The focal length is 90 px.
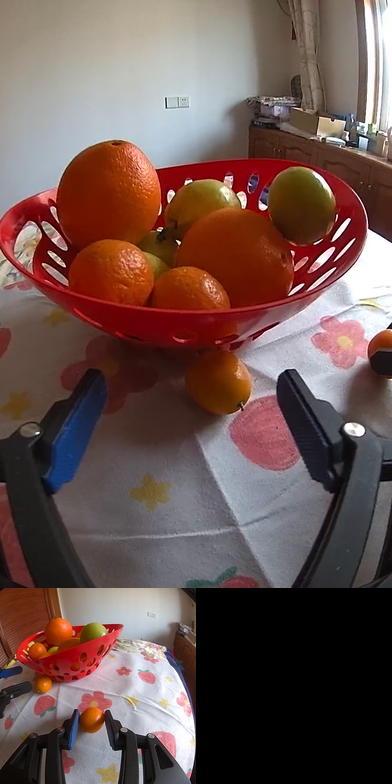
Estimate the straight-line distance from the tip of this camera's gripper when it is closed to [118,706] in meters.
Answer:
0.047

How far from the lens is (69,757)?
0.305ft

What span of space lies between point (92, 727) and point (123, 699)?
0.080m

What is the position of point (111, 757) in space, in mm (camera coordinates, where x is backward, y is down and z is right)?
(-94, 92, 20)

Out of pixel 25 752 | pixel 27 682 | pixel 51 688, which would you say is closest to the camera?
pixel 25 752

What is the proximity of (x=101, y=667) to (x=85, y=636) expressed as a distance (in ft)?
0.353

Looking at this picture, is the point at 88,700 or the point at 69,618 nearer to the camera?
the point at 88,700

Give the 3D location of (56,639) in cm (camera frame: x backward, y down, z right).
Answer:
(-19.3, -11.8, -10.0)

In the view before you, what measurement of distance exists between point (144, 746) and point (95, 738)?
71 mm

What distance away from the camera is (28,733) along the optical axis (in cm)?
11.0

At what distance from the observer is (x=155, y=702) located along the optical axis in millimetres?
149

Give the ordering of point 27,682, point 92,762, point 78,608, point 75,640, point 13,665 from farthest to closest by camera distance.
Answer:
point 78,608, point 13,665, point 75,640, point 27,682, point 92,762

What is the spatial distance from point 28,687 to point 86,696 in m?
0.103

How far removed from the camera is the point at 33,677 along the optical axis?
0.705 ft

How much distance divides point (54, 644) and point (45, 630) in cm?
5.0

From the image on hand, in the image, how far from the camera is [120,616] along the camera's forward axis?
1.402m

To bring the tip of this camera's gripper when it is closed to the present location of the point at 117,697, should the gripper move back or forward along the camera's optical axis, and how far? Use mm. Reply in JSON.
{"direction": "forward", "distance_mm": 34}

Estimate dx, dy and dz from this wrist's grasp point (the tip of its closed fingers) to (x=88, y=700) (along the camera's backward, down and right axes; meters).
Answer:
(-0.032, -0.014, -0.009)

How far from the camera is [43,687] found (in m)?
0.157

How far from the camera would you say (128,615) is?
133.8 centimetres

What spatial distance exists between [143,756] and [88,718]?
76 mm

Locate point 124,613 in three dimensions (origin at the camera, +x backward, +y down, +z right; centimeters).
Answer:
(-133.5, -138.2, 52.7)

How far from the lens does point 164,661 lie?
744 mm

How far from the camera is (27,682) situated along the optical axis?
0.113m

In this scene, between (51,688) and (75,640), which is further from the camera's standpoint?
(51,688)

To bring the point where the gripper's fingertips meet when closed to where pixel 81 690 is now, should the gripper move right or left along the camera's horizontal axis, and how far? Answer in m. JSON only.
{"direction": "left", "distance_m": 0.024}

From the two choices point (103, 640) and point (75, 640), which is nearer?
point (103, 640)
